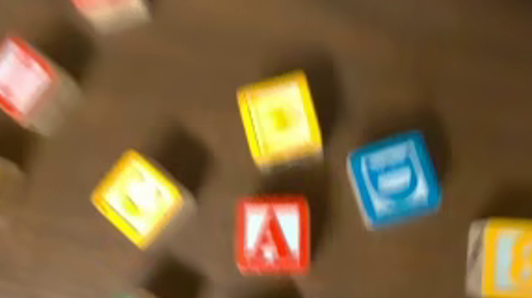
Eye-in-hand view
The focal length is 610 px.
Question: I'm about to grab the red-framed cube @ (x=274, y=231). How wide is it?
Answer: 0.030 metres

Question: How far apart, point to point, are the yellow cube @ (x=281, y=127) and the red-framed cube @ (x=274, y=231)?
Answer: 0.044 metres

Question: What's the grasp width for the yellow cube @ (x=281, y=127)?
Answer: 0.029 metres

